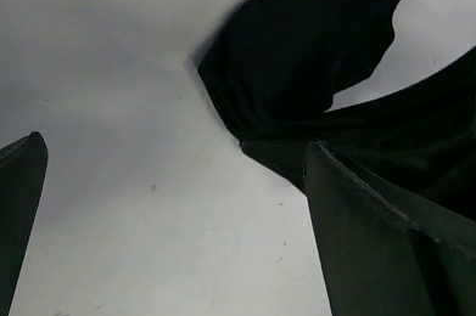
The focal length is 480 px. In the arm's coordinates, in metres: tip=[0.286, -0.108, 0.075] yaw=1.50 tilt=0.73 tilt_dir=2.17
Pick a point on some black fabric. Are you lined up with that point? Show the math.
Black fabric: at (312, 34)
Spot straight below the gripper: (88, 76)
Gap right in the picture ≈ 0.122 m
Gap up in the picture ≈ -0.001 m
Picture right, in the arm's axes = (cos(yaw), sin(yaw)) = (cos(1.50), sin(1.50)) = (0.071, 0.997)
Picture up, in the arm's axes = (-sin(yaw), cos(yaw)) = (-0.997, 0.071)
Move = gap right × picture right + gap up × picture up = 0.122 × (0.071, 0.997) + (-0.001) × (-0.997, 0.071) = (0.010, 0.122) m
Goal = tip + move = (0.286, -0.108) + (0.010, 0.122) = (0.296, 0.014) m
Length of the move = √(0.010² + 0.122²) = 0.122 m
Lined up (within 0.02 m)? 0.122 ≥ 0.02, so no
